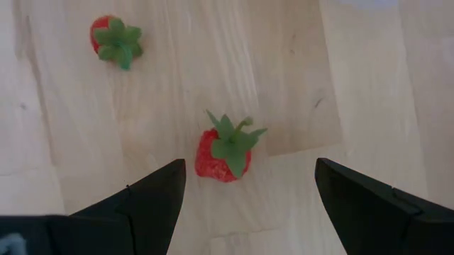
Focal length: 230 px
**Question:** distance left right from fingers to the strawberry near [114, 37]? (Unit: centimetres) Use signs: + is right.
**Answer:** -7.7

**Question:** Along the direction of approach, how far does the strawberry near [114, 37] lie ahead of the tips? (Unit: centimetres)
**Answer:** 4.9

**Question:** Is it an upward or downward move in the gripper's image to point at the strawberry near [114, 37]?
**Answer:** up

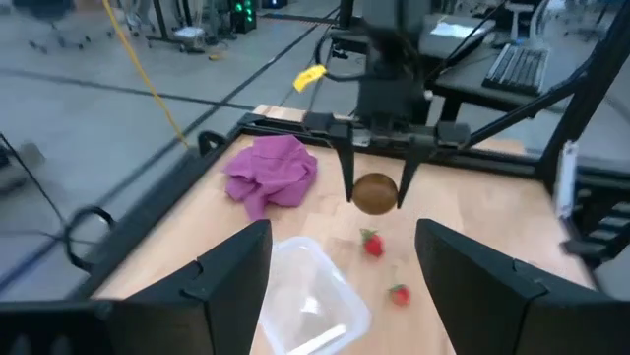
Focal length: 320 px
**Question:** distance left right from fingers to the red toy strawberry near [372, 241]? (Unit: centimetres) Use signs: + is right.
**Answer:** +7.9

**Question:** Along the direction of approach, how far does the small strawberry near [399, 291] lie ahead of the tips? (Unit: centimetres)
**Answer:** 28.3

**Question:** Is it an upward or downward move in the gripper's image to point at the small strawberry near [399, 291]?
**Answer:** down

